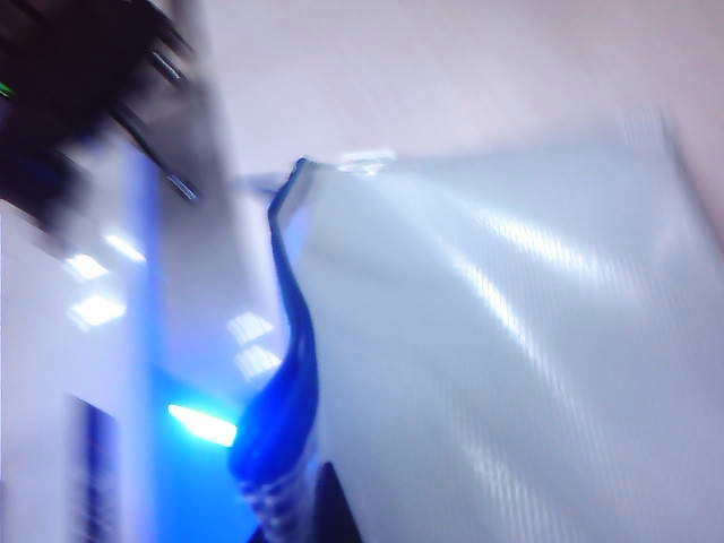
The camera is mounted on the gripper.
Seen from the camera, the point at (511,146) lies at a depth of thirty-three centimetres.
Seen from the camera, the point at (158,524) lies at a depth of thirty-two centimetres.
Seen from the camera, the point at (627,82) lies at a depth of thirty-two centimetres.
Seen from the camera, the point at (28,223) lies at a depth of forty-nine centimetres.
Seen from the camera, the point at (145,196) lies at a depth of forty-five centimetres.
Seen from the camera, the point at (152,466) lies at a depth of thirty-four centimetres.
The depth of the point at (27,282) is forty-five centimetres.
